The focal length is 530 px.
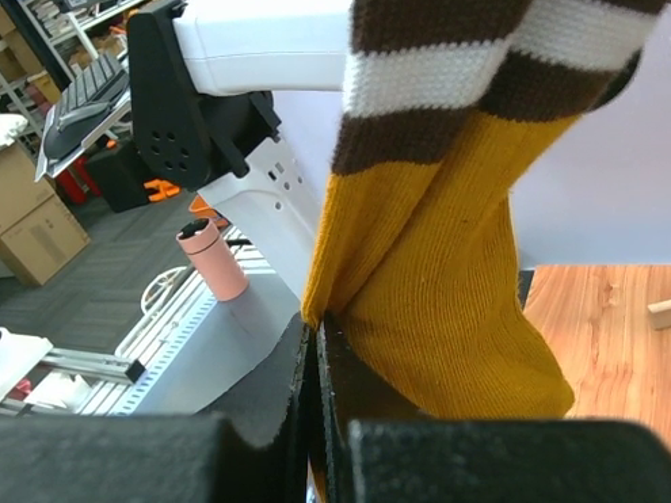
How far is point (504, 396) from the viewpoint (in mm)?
158

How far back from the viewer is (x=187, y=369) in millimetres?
783

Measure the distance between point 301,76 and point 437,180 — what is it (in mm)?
189

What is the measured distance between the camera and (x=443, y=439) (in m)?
0.033

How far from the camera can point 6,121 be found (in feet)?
11.831

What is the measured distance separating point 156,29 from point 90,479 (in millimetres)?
311

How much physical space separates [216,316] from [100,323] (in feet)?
7.795

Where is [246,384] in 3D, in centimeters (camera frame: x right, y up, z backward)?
(-1.6, -2.4, -9.2)

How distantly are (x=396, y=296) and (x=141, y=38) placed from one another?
0.811 ft

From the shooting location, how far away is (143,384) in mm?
792

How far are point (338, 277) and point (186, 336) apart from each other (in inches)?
30.28

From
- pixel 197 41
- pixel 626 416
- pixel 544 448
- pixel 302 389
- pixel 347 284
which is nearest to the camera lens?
pixel 544 448

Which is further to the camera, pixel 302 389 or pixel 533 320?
pixel 533 320

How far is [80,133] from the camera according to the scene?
626mm

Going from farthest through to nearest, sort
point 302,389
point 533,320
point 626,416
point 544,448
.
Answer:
point 533,320, point 626,416, point 302,389, point 544,448

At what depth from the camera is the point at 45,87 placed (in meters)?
4.271

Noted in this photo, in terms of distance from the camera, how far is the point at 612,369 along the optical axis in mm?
517

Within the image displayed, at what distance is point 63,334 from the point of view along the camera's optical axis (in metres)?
3.018

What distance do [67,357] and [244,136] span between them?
72.3cm

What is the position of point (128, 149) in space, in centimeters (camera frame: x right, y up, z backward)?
(-165.2, 81.0, -412.3)

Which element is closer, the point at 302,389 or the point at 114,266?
the point at 302,389

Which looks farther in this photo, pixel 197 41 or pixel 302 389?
pixel 197 41

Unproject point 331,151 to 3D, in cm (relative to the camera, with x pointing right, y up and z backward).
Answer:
(-0.6, 14.4, -75.4)
